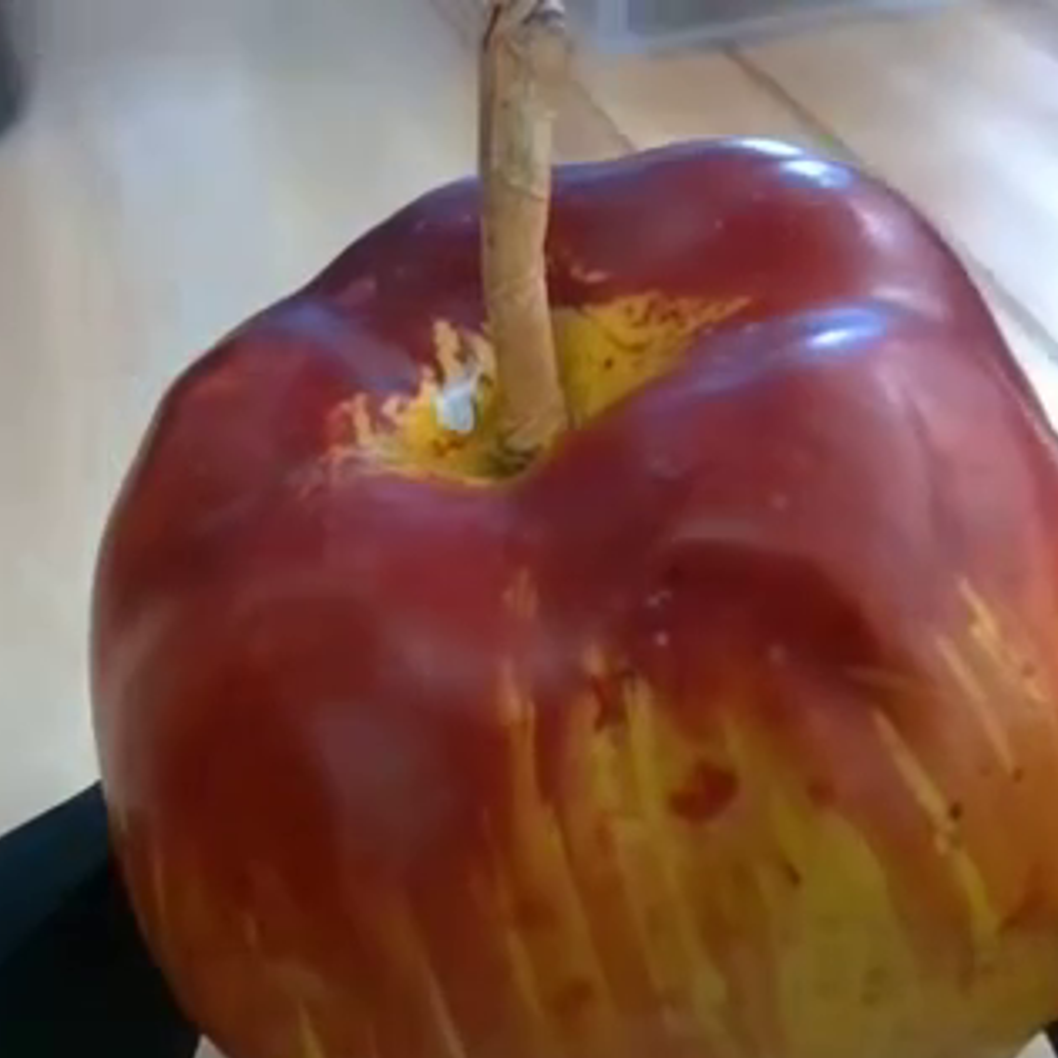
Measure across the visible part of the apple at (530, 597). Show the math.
True span ≈ 6.9 cm
Edges: (225, 339), (1040, 1029)
Span in the image = √((1040 - 225)² + (1029 - 339)²) = 1068 px
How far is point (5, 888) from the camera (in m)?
0.072
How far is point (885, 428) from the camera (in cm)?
6.0
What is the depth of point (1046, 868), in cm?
6.2
